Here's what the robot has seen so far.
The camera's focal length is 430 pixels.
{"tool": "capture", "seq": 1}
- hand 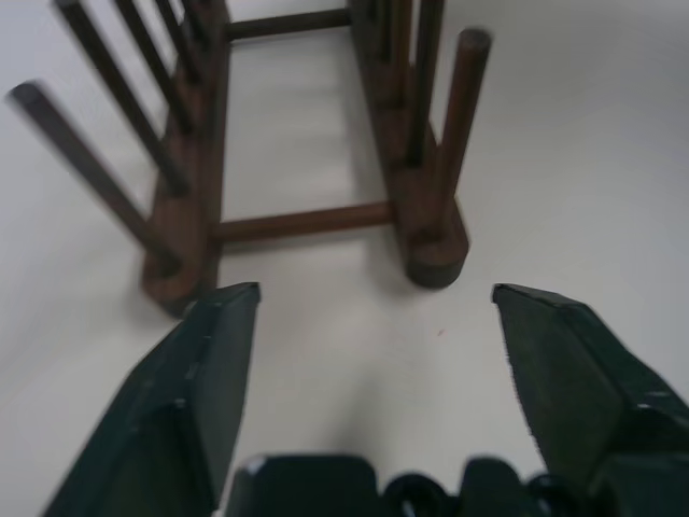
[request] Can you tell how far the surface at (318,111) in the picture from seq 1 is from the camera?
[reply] Estimated at 8.8 inches.
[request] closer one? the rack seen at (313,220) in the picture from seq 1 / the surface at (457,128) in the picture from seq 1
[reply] Closer: the surface at (457,128) in the picture from seq 1
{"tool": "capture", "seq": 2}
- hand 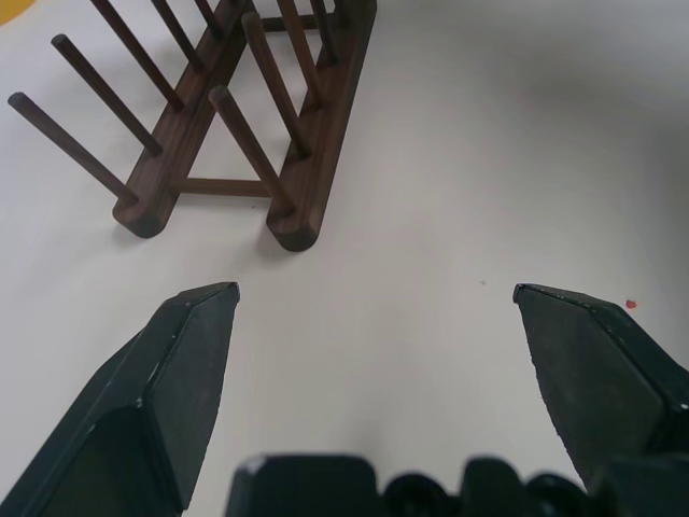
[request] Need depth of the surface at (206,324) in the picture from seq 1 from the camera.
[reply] 2.9 inches or so.
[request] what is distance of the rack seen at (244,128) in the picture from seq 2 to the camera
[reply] The depth is 5.9 inches.
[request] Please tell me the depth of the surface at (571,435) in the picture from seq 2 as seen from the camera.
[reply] Looks like 3.2 inches.
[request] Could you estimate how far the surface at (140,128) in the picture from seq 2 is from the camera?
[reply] That's 8.8 inches.
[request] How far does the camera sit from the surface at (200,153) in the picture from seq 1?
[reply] Somewhere near 7.4 inches.
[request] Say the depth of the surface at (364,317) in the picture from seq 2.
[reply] Looks like 7.1 inches.
